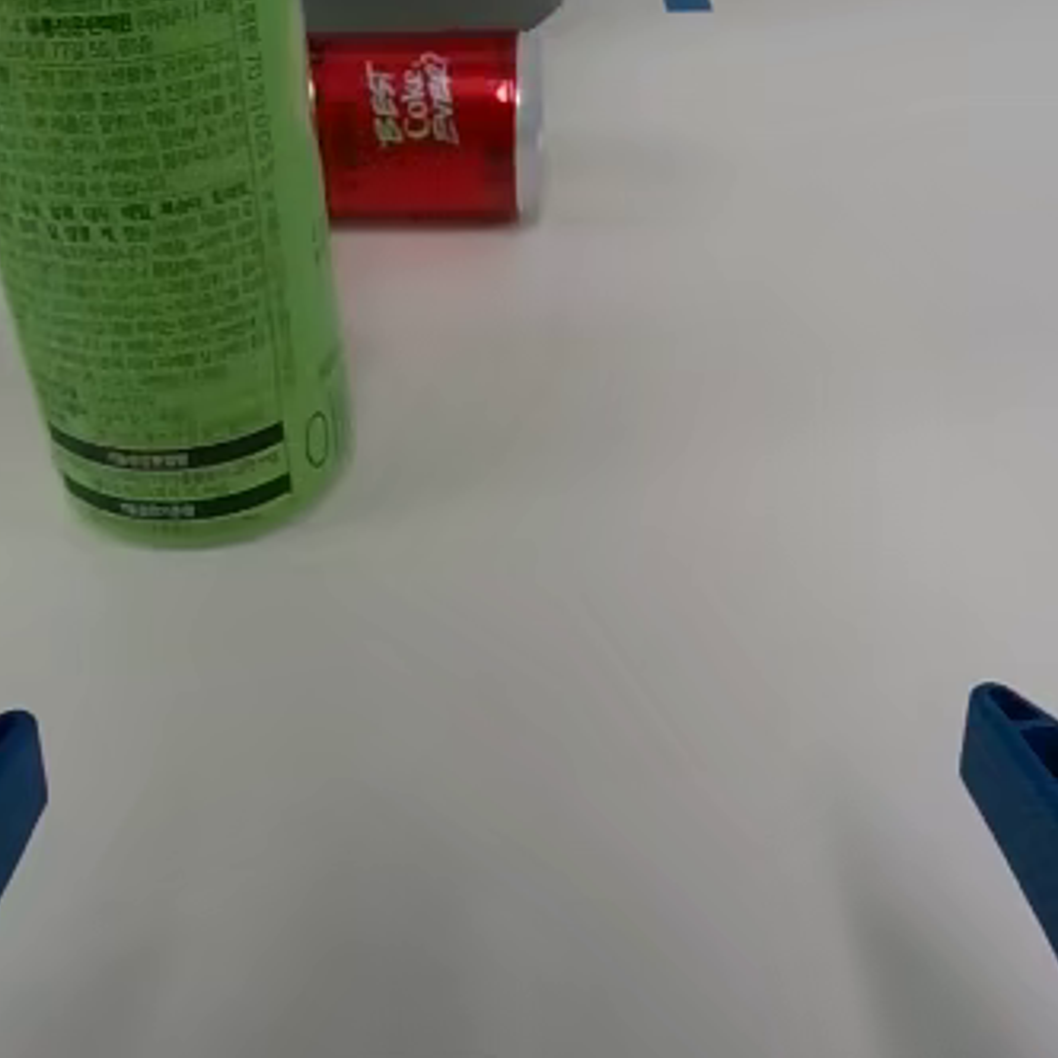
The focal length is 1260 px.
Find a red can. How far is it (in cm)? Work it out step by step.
Position in the image: (463, 125)
Opposite edges: (425, 36), (425, 221)
Apparent span = 221 - 36 = 185 px
True span: about 5.1 cm
Depth = focal length * true span / apparent span = 1260 * 5.1 / 185 = 34.7 cm
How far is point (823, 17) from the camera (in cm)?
50.5
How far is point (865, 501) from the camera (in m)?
0.265
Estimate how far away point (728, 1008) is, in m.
0.178
